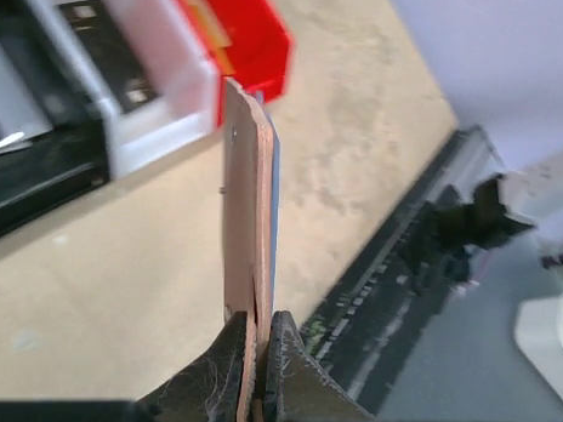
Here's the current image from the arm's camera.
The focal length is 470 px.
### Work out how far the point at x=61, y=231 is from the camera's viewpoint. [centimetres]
Approx. 39.8 cm.

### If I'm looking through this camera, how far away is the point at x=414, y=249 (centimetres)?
Approx. 68.0 cm.

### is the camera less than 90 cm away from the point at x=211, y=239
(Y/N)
Y.

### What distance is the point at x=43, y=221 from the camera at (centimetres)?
Approx. 39.1 cm.

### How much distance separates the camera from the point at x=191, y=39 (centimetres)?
Approx. 43.8 cm.

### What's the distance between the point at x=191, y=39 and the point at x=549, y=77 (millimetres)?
Approx. 650 mm.

